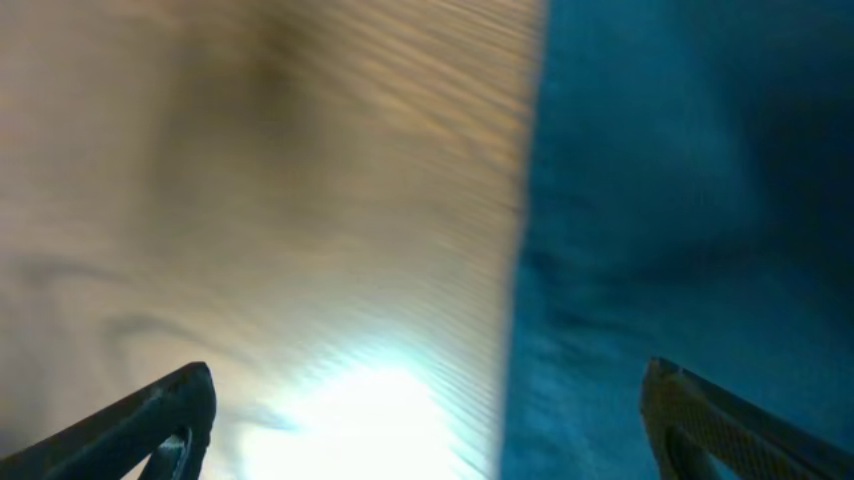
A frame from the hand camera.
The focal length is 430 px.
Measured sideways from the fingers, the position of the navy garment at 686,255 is 13.8 cm right.
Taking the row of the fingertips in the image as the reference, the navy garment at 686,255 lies above it.
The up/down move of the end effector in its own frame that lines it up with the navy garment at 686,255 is 3.1 cm down.
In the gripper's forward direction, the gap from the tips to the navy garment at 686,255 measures 13.2 cm.
